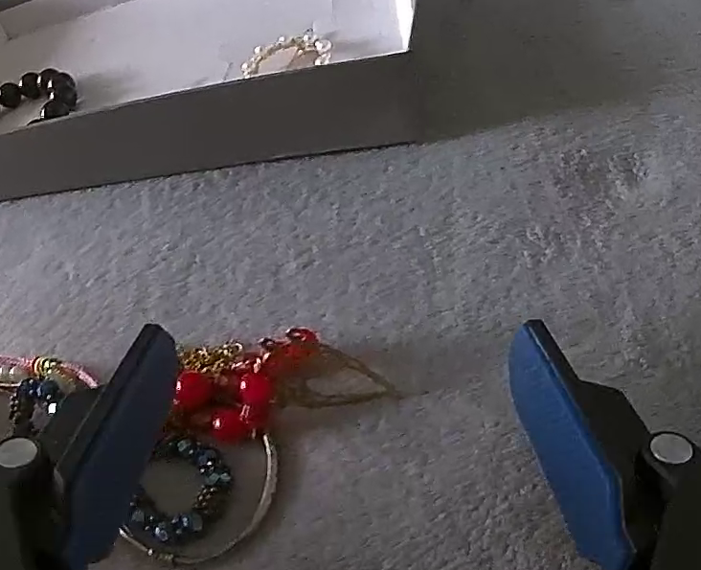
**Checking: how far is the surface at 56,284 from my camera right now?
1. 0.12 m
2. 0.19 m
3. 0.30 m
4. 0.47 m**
2.

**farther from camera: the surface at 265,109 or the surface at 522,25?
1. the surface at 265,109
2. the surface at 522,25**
2.

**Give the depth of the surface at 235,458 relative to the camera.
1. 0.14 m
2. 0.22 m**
1.

